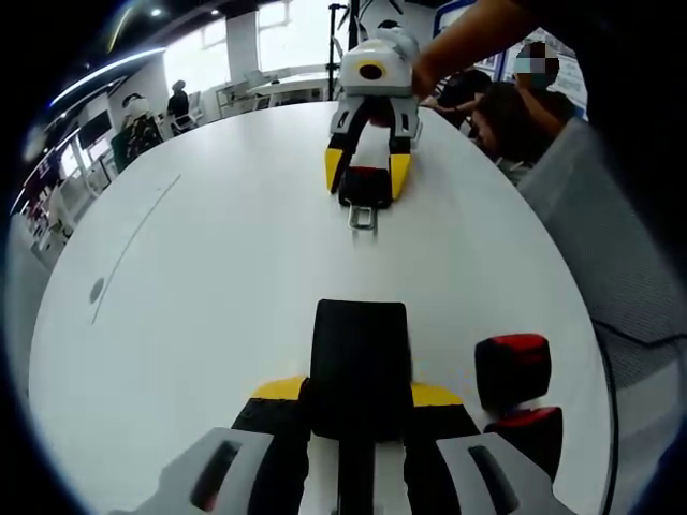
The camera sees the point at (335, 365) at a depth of 10.0 cm.
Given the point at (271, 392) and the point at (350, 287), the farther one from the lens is the point at (350, 287).
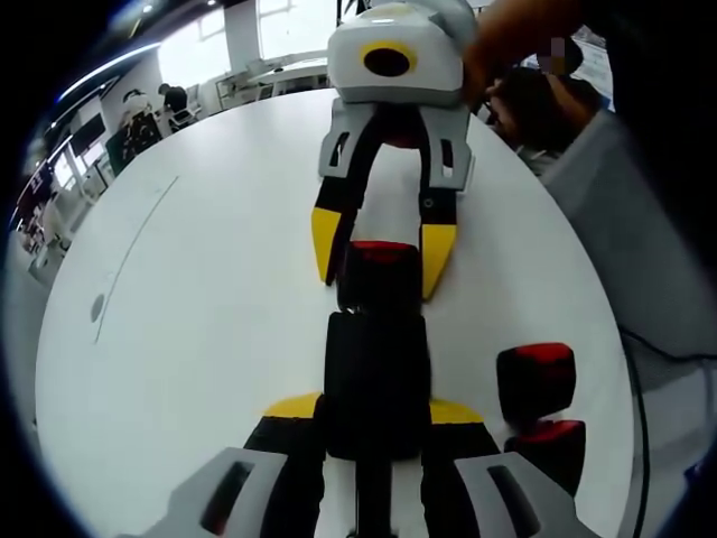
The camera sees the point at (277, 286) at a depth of 16.1 cm.
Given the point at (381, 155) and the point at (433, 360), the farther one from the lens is the point at (381, 155).
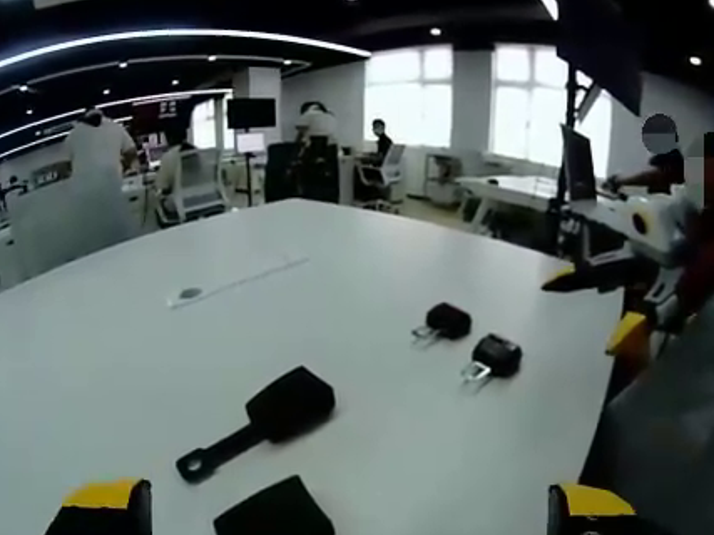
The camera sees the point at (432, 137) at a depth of 484.4 cm.
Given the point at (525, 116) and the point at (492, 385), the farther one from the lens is the point at (525, 116).
